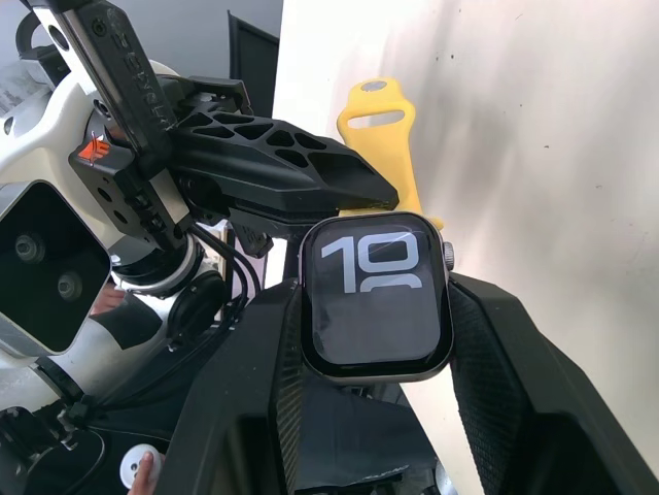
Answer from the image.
pixel (605, 75) range from camera: 12 centimeters.
pixel (635, 312) range from camera: 11 centimeters.
pixel (51, 96) range from camera: 13 centimeters.
pixel (176, 287) range from camera: 31 centimeters.
pixel (447, 245) range from camera: 10 centimeters.
pixel (343, 293) range from camera: 9 centimeters.
pixel (598, 48) camera range: 12 centimeters.
pixel (605, 75) to pixel (447, 245) straight line: 7 centimeters.
